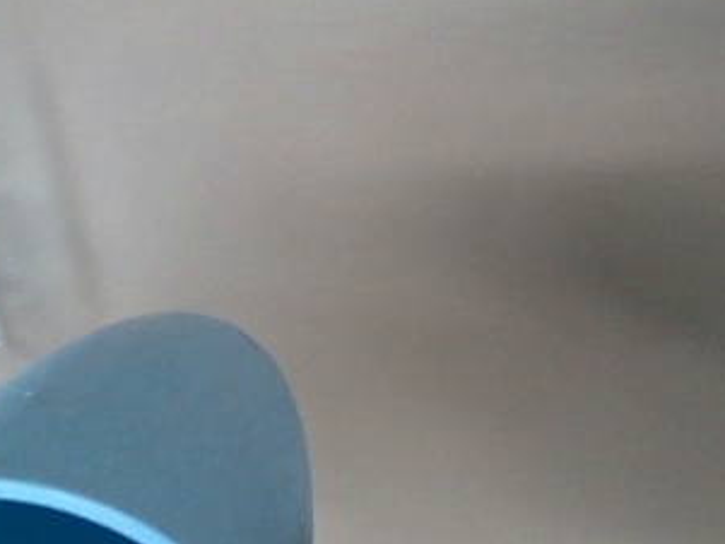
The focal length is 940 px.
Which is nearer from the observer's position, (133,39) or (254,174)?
(254,174)

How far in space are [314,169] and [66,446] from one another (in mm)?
458

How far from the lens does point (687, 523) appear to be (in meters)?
0.474

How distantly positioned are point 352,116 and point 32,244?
0.467 meters

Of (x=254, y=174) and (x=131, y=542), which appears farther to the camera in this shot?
(x=254, y=174)

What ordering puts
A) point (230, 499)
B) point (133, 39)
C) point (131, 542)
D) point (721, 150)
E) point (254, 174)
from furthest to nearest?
point (133, 39) > point (254, 174) > point (721, 150) > point (131, 542) > point (230, 499)

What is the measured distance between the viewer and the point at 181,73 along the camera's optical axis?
2.083ft

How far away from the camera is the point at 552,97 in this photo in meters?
0.446

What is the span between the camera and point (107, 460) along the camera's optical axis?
0.418 ft

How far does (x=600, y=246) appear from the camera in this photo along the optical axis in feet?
1.495

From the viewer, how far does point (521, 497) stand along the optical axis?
1.801ft

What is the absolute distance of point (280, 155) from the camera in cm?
59.5

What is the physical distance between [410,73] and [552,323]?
0.154 metres

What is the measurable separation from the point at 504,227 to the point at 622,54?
114mm

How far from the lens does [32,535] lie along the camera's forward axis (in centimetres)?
18.3

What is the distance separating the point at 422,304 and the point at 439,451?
99 mm

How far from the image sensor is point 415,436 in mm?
595

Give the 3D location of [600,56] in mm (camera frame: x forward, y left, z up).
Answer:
(421, -108, 98)

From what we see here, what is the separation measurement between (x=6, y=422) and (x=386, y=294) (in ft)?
1.441

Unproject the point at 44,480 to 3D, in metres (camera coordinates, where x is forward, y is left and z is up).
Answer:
(0.117, 0.040, -0.026)

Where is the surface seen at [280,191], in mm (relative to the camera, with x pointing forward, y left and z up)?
(606, 53, 53)

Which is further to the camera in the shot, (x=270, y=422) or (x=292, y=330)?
(x=292, y=330)

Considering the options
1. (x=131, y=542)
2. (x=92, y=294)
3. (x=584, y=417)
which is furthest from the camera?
(x=92, y=294)
